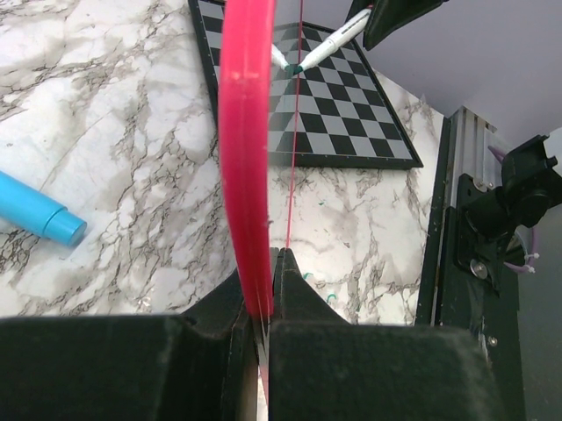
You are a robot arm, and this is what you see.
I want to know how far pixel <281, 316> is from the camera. approximately 0.080 m
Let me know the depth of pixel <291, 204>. approximately 0.411 m
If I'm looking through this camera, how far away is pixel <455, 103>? approximately 0.719 m
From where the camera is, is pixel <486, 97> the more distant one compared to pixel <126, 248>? yep
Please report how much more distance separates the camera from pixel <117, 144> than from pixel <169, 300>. approximately 0.058 m
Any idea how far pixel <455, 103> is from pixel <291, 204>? approximately 0.519 m
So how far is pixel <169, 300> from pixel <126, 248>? approximately 0.063 m
